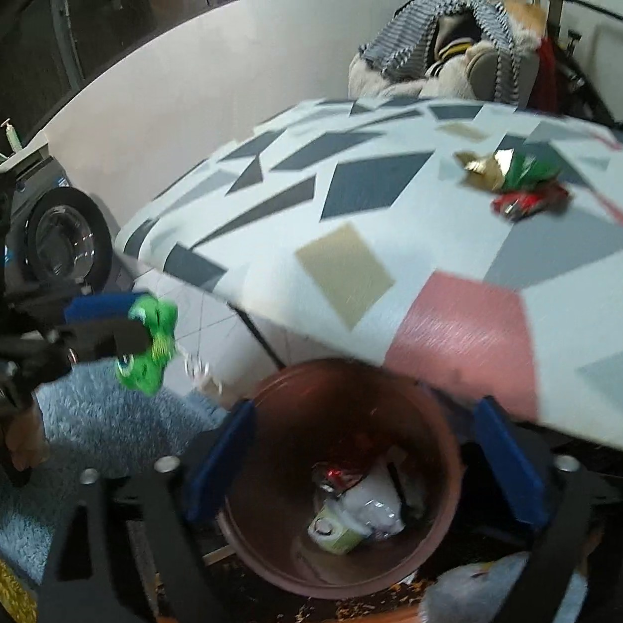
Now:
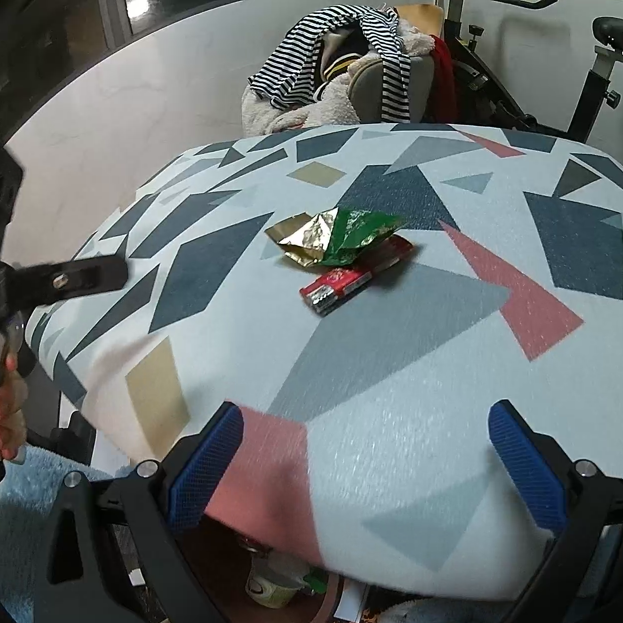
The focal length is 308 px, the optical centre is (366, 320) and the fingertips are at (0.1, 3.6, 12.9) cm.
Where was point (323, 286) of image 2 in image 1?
[513, 201]
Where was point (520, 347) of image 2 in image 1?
out of view
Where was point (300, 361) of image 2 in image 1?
[502, 250]
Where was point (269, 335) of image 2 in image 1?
[468, 229]
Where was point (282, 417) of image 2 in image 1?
[496, 285]
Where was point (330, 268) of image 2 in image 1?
[509, 193]
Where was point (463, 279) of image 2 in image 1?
[608, 222]
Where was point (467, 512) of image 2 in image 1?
out of view
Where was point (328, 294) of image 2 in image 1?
[517, 208]
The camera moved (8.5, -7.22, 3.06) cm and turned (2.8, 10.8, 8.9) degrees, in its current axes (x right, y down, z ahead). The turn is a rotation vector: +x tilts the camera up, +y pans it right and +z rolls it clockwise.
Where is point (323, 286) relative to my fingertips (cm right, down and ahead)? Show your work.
In image 1: (513, 201)
Lens distortion: too large to triangulate
Estimated depth: about 19.6 cm
Right of the camera = (x - centre x) * depth / focal length = (323 - 366) * 19.6 / 308 = -2.7 cm
Down from the camera = (y - centre y) * depth / focal length = (286 - 320) * 19.6 / 308 = -2.2 cm
From the fingertips = (right, down, depth) - fingertips = (-2.7, -2.2, 19.6) - (0.1, 3.6, 12.9) = (-2.8, -5.8, 6.7) cm
Between the fingers? no
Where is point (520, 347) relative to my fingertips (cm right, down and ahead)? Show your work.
In image 1: out of view, so can't triangulate
Estimated depth: about 15.8 cm
Right of the camera: about 8.7 cm
Down from the camera: about 1.6 cm
From the fingertips = (right, down, depth) - fingertips = (8.7, 1.6, 15.8) - (0.1, 3.6, 12.9) = (8.6, -2.0, 2.9) cm
Between the fingers? no
